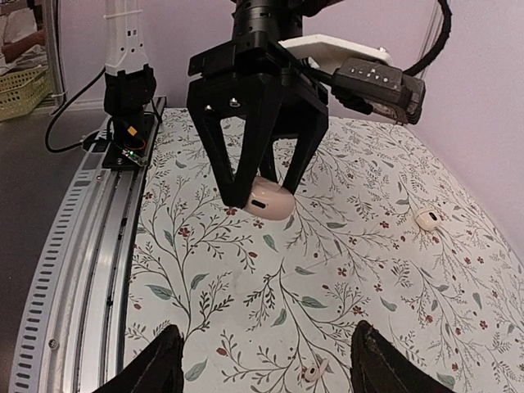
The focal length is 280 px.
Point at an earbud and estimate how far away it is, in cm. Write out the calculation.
Pixel: (270, 202)
Edges: (250, 193), (293, 208)
Size in the image = √((293 − 250)² + (208 − 193)²) = 46 px
True size ≈ 3.0 cm
Depth = focal length × true size ÷ size in the image = 280 × 3.0 ÷ 46 = 18.3 cm
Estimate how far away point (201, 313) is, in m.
0.278
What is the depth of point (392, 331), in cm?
28.6
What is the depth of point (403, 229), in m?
0.426
